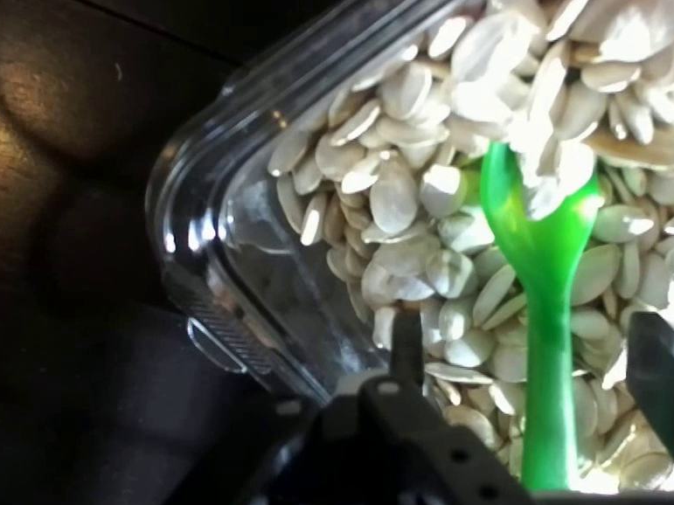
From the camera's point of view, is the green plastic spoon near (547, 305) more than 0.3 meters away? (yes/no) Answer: no
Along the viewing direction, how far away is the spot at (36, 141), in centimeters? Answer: Around 19.8 centimeters.
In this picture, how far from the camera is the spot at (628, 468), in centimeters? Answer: Around 18.4 centimeters.
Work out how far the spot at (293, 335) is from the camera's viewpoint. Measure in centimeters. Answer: Roughly 15.6 centimeters from the viewpoint.
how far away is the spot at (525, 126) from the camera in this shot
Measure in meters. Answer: Its depth is about 0.146 meters.
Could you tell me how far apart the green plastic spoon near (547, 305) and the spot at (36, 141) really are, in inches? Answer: Straight line: 6.0 inches.
